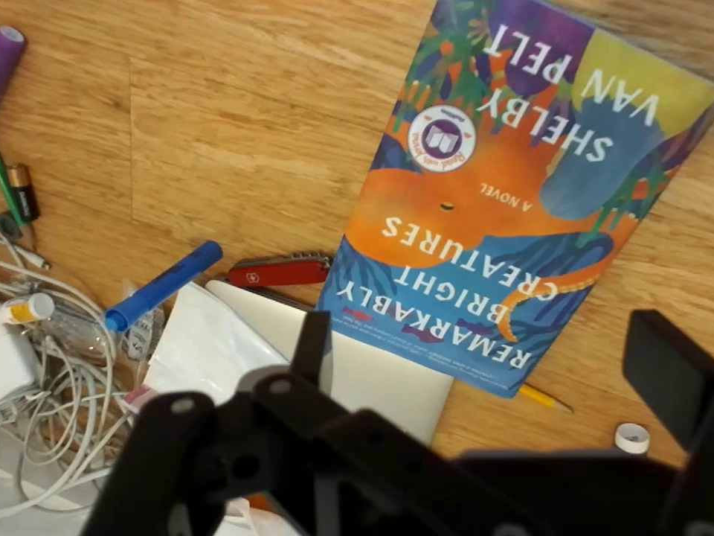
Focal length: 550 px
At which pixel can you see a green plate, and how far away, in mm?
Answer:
This photo doesn't show any green plate.
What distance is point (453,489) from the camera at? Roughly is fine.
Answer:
77 millimeters
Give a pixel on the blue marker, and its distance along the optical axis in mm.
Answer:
(164,285), 398 millimeters
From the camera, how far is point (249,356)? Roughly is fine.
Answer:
474 millimeters
